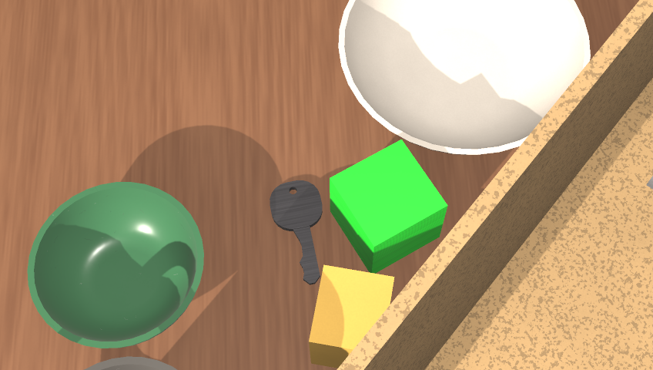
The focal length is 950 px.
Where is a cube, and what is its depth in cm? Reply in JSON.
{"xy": [386, 206], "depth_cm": 43.3}
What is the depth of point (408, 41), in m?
0.512
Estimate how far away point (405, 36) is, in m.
0.513
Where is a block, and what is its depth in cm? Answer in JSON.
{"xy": [346, 312], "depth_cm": 41.4}
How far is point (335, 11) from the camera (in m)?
0.525
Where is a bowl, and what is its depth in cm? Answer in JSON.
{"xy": [115, 265], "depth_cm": 46.1}
